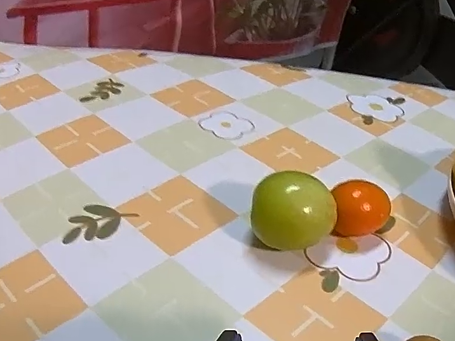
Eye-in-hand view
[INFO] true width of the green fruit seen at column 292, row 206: 1.8 inches.
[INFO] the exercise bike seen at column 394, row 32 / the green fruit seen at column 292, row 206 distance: 48.6 inches.
